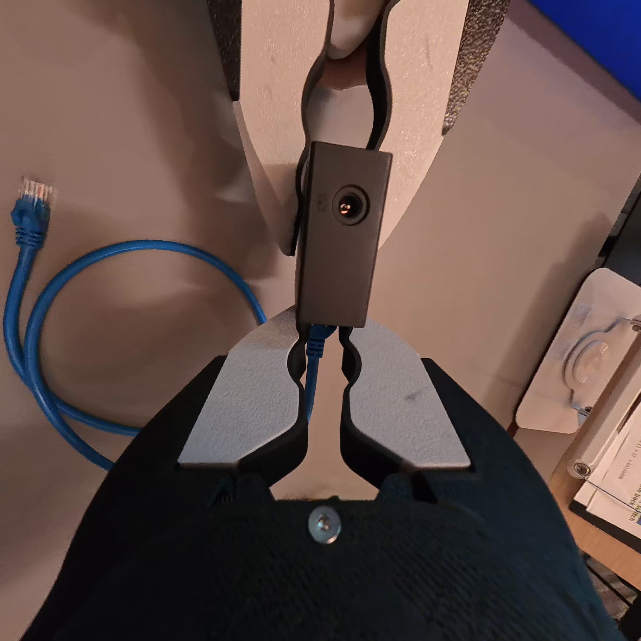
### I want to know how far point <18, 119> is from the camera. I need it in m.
0.161 metres.

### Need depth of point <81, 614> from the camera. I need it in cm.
4.0 centimetres.

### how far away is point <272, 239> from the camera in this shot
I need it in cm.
21.9 centimetres.

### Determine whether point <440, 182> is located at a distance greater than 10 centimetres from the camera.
Yes.

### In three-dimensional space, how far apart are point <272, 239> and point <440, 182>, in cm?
15.6 centimetres.

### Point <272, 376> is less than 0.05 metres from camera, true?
No.

